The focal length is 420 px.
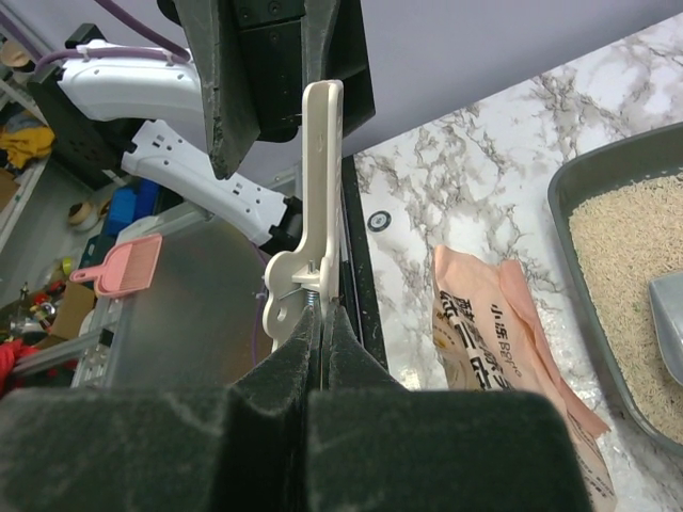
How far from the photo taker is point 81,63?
39.0 cm

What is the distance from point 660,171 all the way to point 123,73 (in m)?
0.606

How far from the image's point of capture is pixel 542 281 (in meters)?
0.511

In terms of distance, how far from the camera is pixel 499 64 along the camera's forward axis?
71.7cm

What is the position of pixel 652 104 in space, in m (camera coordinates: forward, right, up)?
(0.576, 0.429, 0.215)

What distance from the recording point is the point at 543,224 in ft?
1.806

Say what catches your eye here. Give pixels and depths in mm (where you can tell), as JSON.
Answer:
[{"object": "grey scoop", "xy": [667, 321]}, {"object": "bag", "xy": [512, 353], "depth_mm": 354}]

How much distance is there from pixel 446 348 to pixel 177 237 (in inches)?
27.65

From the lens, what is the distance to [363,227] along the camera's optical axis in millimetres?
689

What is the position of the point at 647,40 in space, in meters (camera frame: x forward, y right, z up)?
(0.640, 0.468, 0.337)

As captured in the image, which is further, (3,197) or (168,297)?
(3,197)

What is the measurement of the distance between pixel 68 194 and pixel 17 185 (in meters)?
0.519

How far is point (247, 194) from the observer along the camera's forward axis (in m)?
0.531

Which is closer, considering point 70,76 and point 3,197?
point 70,76

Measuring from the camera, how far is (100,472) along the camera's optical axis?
3.0cm

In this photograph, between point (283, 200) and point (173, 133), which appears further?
point (283, 200)

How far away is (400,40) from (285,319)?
65.8 centimetres

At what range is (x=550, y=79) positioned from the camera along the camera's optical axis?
68.4 cm
